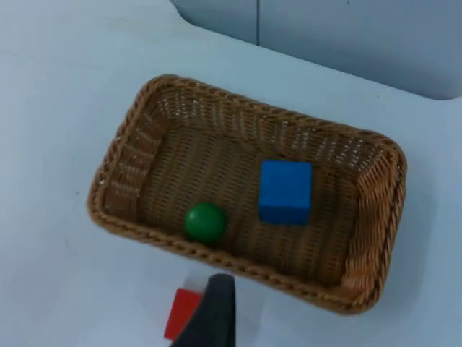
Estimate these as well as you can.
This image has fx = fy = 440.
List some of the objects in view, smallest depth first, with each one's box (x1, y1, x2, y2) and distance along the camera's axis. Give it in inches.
- red block: [164, 288, 202, 340]; 16.2 in
- blue cube: [258, 160, 312, 225]; 16.8 in
- green ball: [185, 202, 227, 244]; 17.2 in
- brown wicker basket: [88, 75, 406, 313]; 20.4 in

